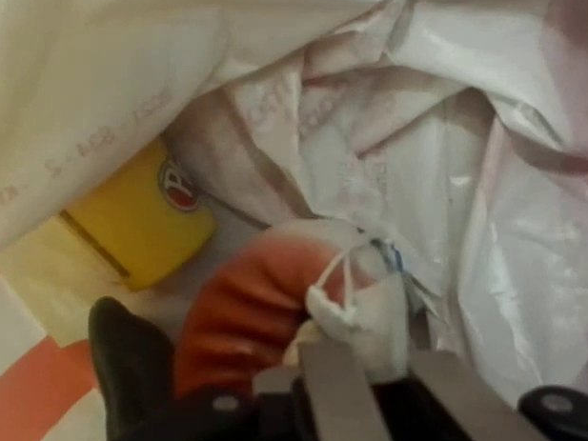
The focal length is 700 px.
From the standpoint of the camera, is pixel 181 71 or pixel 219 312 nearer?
pixel 219 312

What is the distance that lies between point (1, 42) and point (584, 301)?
0.525 ft

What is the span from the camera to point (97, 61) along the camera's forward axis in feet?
0.58

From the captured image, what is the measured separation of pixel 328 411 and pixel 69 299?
0.499 ft

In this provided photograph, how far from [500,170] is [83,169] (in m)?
0.11

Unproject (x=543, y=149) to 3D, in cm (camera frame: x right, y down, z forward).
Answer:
(6.0, -1.7, 18.0)

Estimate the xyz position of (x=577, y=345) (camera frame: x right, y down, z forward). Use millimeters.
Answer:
(71, 32, 184)

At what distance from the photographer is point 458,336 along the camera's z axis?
18.9cm

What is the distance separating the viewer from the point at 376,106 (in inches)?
7.65

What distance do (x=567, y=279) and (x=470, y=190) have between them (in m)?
0.03

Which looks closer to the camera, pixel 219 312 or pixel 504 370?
pixel 219 312

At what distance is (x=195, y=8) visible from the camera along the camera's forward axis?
0.17 meters

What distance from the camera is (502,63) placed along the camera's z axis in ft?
0.57

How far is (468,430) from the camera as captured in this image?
0.11 meters

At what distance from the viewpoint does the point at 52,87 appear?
0.18 metres

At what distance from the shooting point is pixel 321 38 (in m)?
0.18

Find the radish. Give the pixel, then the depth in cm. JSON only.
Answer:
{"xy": [256, 307], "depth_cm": 15.6}
